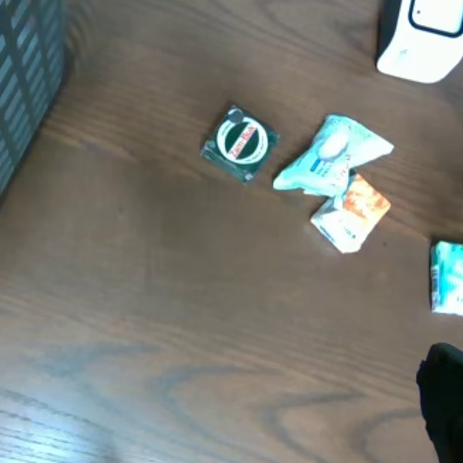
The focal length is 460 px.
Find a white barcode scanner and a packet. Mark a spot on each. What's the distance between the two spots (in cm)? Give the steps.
White barcode scanner: at (431, 4), depth ≈ 51.4 cm
Packet: at (346, 146), depth ≈ 49.3 cm
Difference across the image ≈ 19.4 cm
Depth difference = 51.4 - 49.3 = 2.1 cm
Straight-line distance = √(difference across the image² + depth difference²) = √(19.4² + 2.1²) = 19.5 cm
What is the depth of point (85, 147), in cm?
49.3
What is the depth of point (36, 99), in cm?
40.9
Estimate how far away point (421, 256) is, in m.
0.518
